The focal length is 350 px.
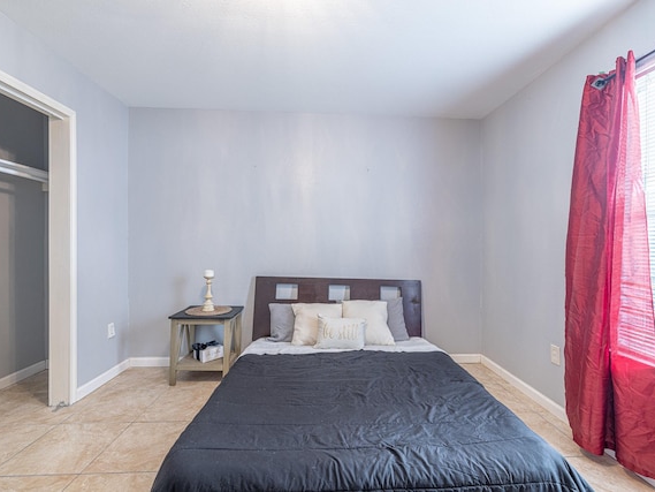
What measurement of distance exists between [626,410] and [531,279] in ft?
3.67

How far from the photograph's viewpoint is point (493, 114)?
3.25 metres

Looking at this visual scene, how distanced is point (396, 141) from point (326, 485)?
118 inches

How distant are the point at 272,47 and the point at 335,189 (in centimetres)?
141

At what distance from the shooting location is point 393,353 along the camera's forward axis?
259cm

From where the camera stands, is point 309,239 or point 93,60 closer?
point 93,60

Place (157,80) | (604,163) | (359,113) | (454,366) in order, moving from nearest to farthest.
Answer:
(604,163) < (454,366) < (157,80) < (359,113)

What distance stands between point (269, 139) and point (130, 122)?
135cm

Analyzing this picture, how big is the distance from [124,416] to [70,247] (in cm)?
128

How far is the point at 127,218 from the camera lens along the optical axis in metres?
3.40

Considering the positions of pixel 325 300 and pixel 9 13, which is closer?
pixel 9 13

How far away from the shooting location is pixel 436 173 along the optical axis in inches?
136

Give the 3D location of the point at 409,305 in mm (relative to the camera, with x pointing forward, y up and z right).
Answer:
(3319, -580, 795)

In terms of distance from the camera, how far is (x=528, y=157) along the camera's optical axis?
2.68 meters

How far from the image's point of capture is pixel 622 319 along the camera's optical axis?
1739mm

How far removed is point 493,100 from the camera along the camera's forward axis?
3.03 m

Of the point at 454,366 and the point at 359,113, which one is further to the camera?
the point at 359,113

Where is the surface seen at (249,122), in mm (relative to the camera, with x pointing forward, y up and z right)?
(3425, 1209, -763)

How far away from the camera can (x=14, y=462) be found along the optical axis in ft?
6.39

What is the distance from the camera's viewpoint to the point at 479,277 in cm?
344

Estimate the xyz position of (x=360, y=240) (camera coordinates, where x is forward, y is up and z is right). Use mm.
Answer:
(3435, 57, 337)

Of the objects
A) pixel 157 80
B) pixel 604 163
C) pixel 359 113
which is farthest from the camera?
pixel 359 113

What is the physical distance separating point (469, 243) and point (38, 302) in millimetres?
4180
